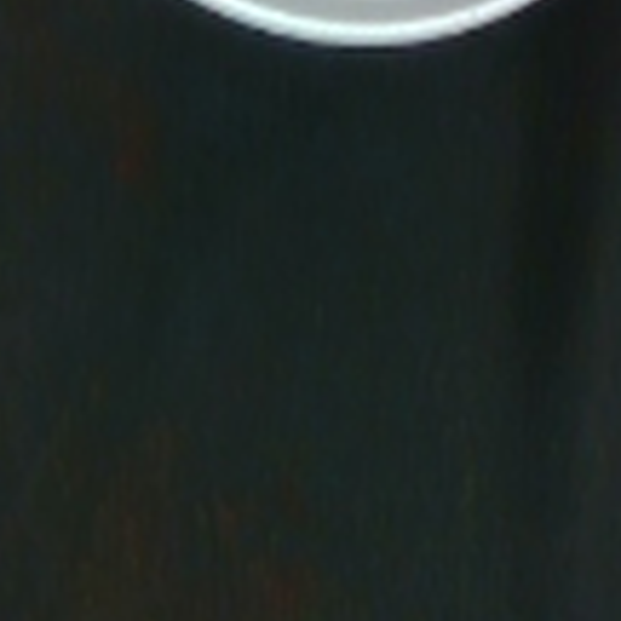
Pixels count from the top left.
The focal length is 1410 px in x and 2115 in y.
pixel column 462, row 457 observed depth = 42.4 centimeters.
distance camera to pixel column 382, row 618 = 41.3 centimeters.
range pixel column 43, row 411 to pixel column 462, row 457 = 12.5 centimeters.
line length pixel column 382, row 618 to pixel column 411, row 267 = 7.1 centimeters.
Euclidean distance pixel column 324, row 37 to pixel column 83, row 520 = 12.0 centimeters.
